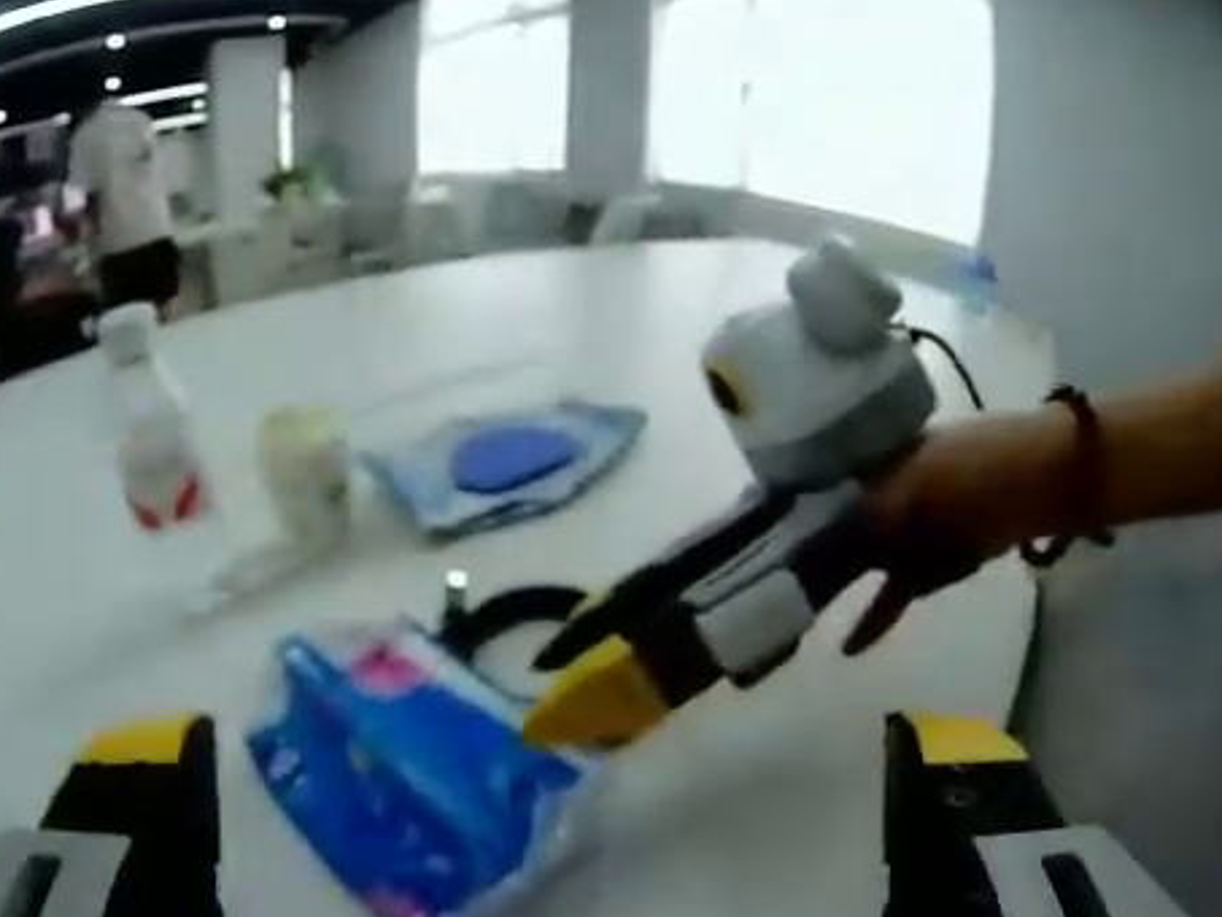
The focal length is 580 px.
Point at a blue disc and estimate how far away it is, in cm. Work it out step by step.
Location: (497, 459)
Edges: (451, 459), (575, 459)
Size in the image = 575 - 451 = 124 px
Actual size ~ 9.4 cm
Depth = focal length * actual size / size in the image = 580 * 9.4 / 124 = 44.0 cm
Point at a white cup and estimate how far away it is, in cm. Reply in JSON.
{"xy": [303, 440], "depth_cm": 32.1}
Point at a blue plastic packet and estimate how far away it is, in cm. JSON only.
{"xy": [395, 756], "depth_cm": 17.7}
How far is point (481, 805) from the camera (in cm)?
16.6
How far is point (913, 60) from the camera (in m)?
1.48
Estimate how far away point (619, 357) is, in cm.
67.2
